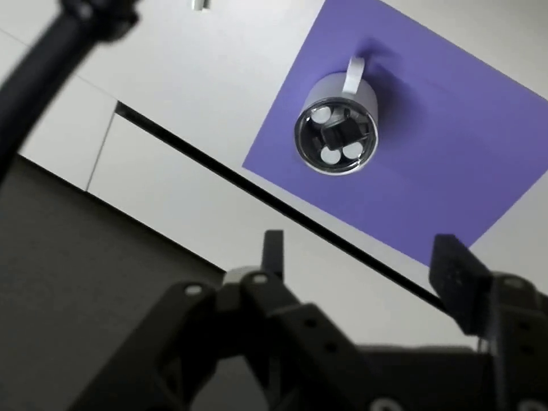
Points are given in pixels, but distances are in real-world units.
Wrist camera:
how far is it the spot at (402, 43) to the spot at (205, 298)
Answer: 0.425m
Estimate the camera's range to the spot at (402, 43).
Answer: 0.452m
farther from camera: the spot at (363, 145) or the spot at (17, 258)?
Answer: the spot at (17, 258)
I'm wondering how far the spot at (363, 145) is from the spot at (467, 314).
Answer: 0.310m
